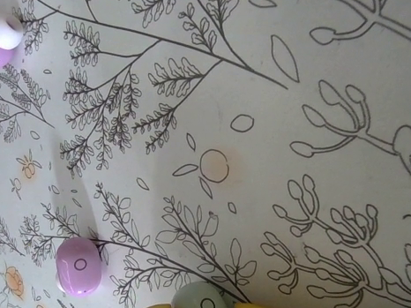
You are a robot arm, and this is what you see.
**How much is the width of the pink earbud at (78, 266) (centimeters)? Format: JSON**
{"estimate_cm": 1.5}

